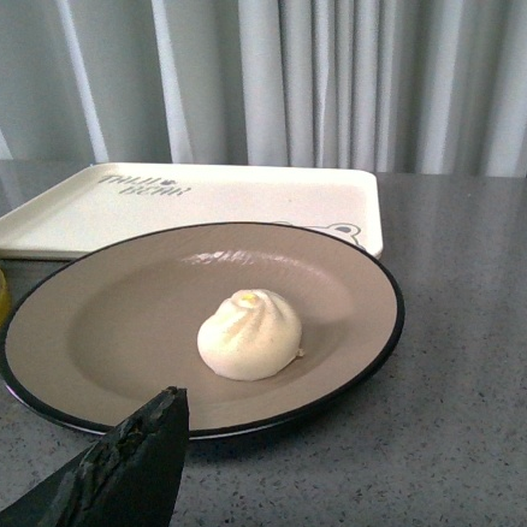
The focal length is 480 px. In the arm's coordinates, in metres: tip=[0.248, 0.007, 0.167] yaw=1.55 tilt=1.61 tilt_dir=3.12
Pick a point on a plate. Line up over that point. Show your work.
Plate: pixel (94, 326)
Spot straight below the gripper: below the picture
Offset right in the picture ≈ -0.157 m
Offset up in the picture ≈ 0.168 m
Picture right, in the arm's axes = (cos(yaw), sin(yaw)) = (cos(1.55), sin(1.55)) = (0.021, 1.000)
Picture up, in the arm's axes = (-sin(yaw), cos(yaw)) = (-1.000, 0.021)
Move = offset right × picture right + offset up × picture up = -0.157 × (0.021, 1.000) + 0.168 × (-1.000, 0.021) = (-0.171, -0.153) m
New position = tip + move = (0.248, 0.007) + (-0.171, -0.153) = (0.077, -0.146) m
Distance to move = √((-0.171)² + (-0.153)²) = 0.229 m
Lined up before the move (within 0.02 m)? 0.229 ≥ 0.02, so no
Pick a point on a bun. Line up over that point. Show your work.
Bun: pixel (250, 335)
Spot straight below the gripper: below the picture
Offset right in the picture ≈ -0.053 m
Offset up in the picture ≈ 0.130 m
Picture right, in the arm's axes = (cos(yaw), sin(yaw)) = (cos(1.55), sin(1.55)) = (0.021, 1.000)
Picture up, in the arm's axes = (-sin(yaw), cos(yaw)) = (-1.000, 0.021)
Move = offset right × picture right + offset up × picture up = -0.053 × (0.021, 1.000) + 0.130 × (-1.000, 0.021) = (-0.131, -0.050) m
New position = tip + move = (0.248, 0.007) + (-0.131, -0.050) = (0.117, -0.043) m
Distance to move = √((-0.131)² + (-0.050)²) = 0.140 m
Lined up before the move (within 0.02 m)? 0.140 ≥ 0.02, so no
